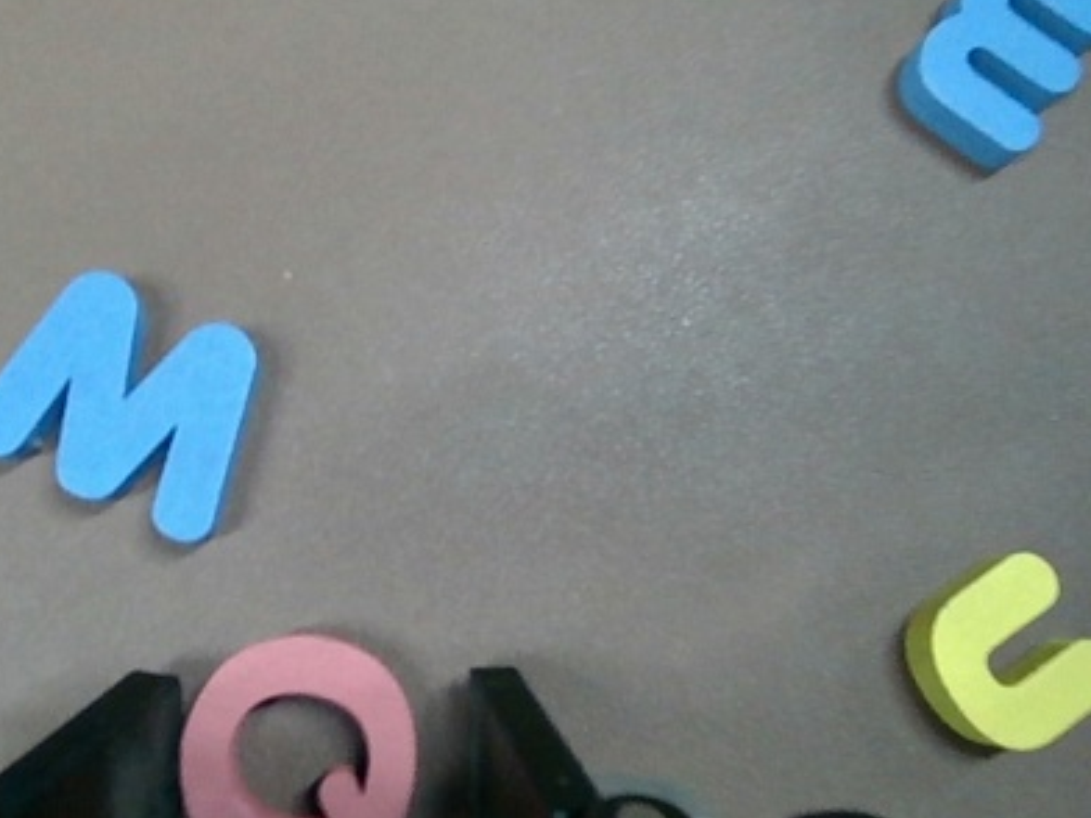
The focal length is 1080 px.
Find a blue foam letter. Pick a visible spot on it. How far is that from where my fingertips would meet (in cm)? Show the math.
Where the fingertips would meet: pixel (321, 750), depth ~ 16.4 cm
Blue foam letter: pixel (68, 379), depth ~ 15.6 cm
Ahead = object depth - fingertip depth = 15.6 - 16.4 = -0.8 cm
Right of the fingertips ~ -3.6 cm
Down from the fingertips ~ -5.7 cm
Distance = sqrt(ahead**2 + right**2 + down**2) = sqrt((-0.8)**2 + (-3.6)**2 + (-5.7)**2) = 6.8 cm
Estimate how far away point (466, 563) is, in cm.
15.9
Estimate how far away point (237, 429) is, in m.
0.16
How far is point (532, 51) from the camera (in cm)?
18.1
